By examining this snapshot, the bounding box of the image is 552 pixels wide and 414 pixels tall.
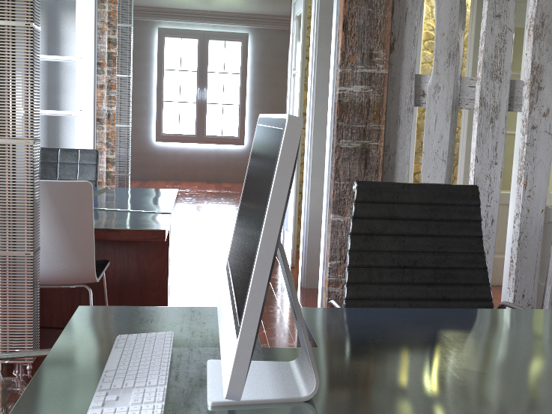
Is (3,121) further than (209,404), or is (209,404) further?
(3,121)

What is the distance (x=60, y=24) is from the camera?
220 inches

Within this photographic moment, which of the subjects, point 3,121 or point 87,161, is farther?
point 87,161

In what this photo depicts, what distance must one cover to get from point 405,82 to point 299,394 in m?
1.54

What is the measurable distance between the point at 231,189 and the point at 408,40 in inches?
344

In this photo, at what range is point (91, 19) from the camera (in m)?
5.27

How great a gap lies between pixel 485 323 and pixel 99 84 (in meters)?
4.38

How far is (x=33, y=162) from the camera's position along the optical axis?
233 centimetres

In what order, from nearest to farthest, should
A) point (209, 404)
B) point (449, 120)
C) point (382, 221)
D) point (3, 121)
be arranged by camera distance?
point (209, 404)
point (382, 221)
point (3, 121)
point (449, 120)

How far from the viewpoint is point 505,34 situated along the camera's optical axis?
7.95 ft

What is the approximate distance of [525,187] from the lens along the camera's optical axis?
2512 millimetres

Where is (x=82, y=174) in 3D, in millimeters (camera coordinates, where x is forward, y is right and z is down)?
(4858, -1404, -235)

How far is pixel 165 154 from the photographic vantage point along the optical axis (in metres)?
12.0

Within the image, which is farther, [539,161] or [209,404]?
[539,161]

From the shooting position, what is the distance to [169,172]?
1201cm

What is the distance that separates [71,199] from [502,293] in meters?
2.79

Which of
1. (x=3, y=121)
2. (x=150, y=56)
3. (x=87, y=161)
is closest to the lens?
(x=3, y=121)

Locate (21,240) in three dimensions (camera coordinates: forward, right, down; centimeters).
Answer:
(236, -90, 12)

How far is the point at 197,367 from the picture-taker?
1.27 metres

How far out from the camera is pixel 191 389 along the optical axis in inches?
45.9

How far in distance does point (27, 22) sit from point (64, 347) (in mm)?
1354

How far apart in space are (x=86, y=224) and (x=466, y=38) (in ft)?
14.3

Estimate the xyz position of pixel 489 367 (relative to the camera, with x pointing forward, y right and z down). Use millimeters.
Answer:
(1328, 430, 323)
